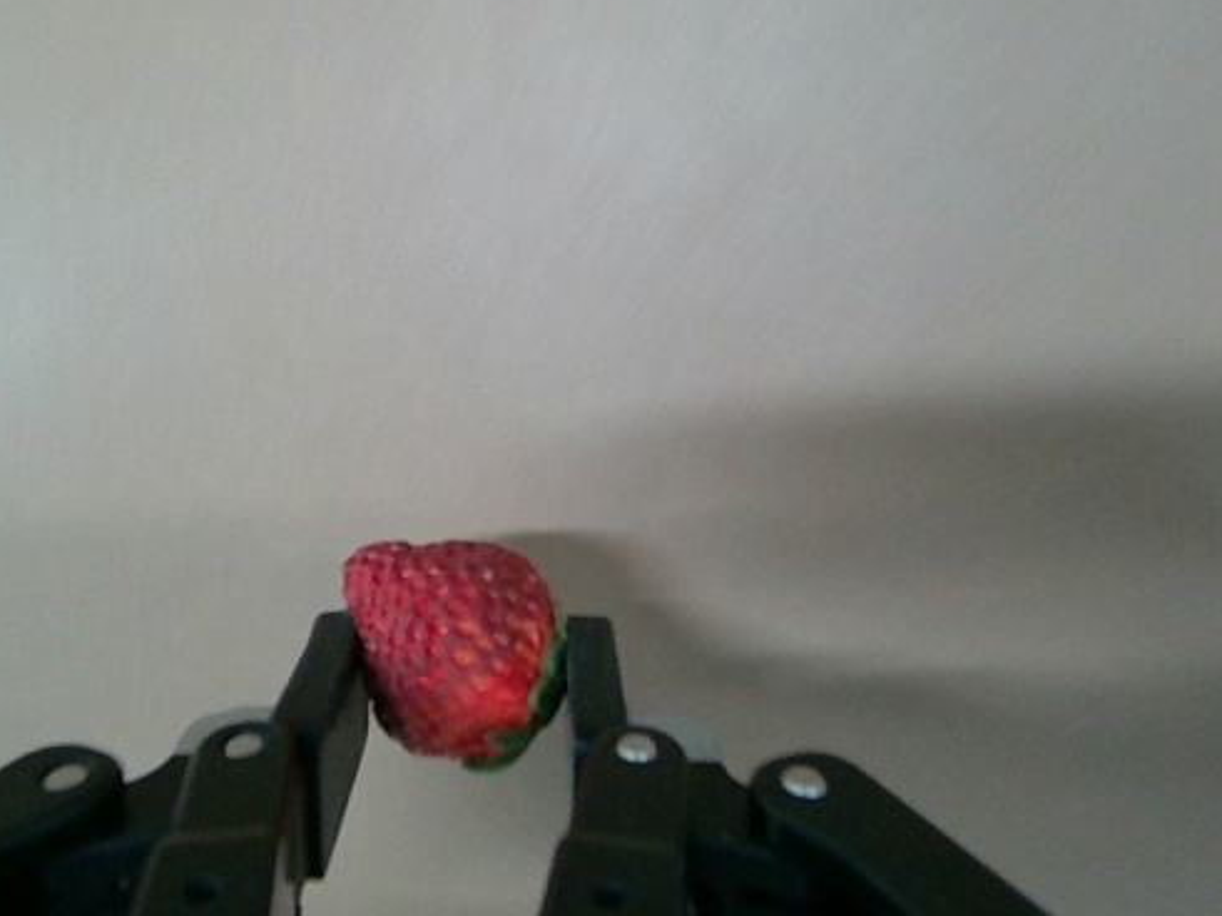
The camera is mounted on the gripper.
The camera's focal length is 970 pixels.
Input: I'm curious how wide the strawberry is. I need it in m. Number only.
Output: 0.030
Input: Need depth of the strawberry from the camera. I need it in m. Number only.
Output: 0.140
